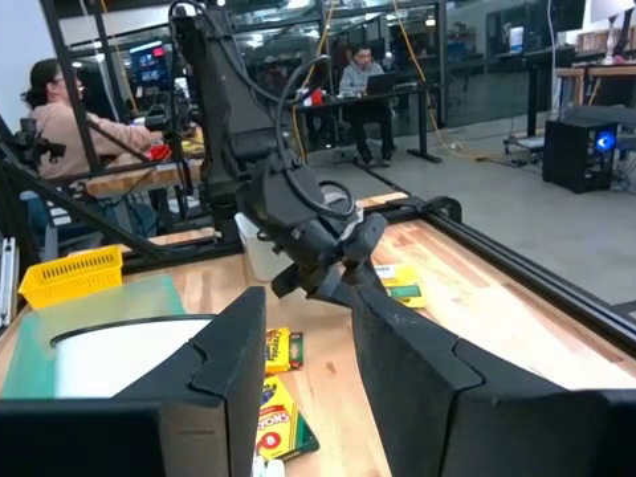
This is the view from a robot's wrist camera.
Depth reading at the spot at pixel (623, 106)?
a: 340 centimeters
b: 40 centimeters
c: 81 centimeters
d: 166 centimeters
a

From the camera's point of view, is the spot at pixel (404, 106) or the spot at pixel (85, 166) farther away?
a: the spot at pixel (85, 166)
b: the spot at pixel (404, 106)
b

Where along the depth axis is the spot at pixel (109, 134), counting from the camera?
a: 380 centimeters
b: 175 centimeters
b

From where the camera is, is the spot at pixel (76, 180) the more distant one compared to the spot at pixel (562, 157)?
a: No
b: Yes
a

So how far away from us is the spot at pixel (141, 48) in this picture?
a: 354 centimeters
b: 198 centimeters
a

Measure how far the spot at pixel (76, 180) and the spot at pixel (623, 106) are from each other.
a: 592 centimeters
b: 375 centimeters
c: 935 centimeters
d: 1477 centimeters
b

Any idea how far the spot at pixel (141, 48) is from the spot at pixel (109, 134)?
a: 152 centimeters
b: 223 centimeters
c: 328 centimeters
b

